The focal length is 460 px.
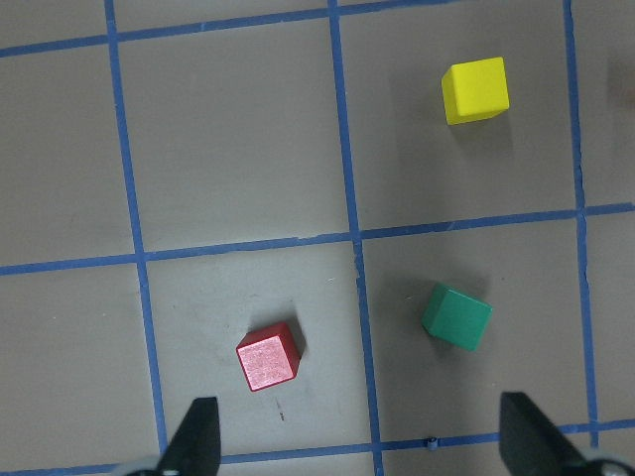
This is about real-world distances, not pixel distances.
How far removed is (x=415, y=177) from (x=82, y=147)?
1.175ft

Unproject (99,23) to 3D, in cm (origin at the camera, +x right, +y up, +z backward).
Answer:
(-23.6, 22.4, -48.4)

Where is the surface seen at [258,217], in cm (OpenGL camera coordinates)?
(-7.2, 2.1, -50.3)

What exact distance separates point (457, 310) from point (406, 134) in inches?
7.44

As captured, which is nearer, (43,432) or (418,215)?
(418,215)

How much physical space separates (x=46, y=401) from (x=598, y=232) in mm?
643

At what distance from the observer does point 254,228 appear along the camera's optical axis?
0.50m

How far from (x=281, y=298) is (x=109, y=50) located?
320 mm

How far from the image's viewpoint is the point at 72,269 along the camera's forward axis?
20.23 inches

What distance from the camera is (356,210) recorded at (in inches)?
19.66

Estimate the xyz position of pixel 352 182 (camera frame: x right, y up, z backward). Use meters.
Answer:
(0.029, 0.057, -0.496)

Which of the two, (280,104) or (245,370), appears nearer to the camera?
(245,370)

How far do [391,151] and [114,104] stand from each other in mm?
298

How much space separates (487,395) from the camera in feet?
1.69

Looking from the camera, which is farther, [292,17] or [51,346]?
[51,346]

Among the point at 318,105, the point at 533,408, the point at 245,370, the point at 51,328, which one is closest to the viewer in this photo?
the point at 533,408

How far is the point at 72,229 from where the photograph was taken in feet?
1.67

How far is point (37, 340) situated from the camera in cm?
52.3

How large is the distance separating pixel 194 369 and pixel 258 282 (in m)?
0.12

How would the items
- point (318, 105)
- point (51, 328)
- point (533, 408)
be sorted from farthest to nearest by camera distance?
point (51, 328) > point (318, 105) > point (533, 408)

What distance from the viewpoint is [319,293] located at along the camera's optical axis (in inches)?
20.05

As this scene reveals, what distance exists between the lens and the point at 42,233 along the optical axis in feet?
1.68

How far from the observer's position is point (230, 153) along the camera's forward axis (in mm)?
496
